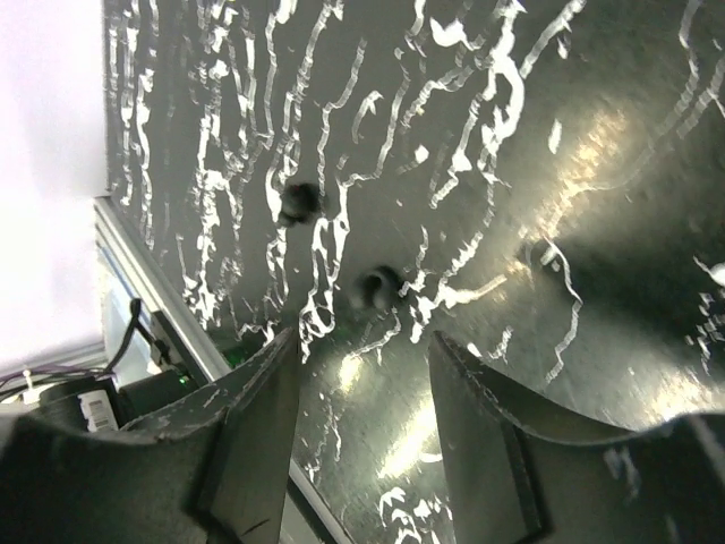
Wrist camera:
what's the gap in depth from the surface at (696, 98) to the surface at (340, 278)
Roughly is fine. 13 cm
What is the distance between the camera and the surface at (578, 130)? Roughly is fine. 15 cm
At what distance from the camera does the surface at (499, 163) appear? Roughly is fine. 17 cm
what is distance of the surface at (190, 247) to the camera
Roughly is fine. 40 cm
Would you say the surface at (335, 383) or the surface at (369, 243) is farther from the camera? The surface at (335, 383)
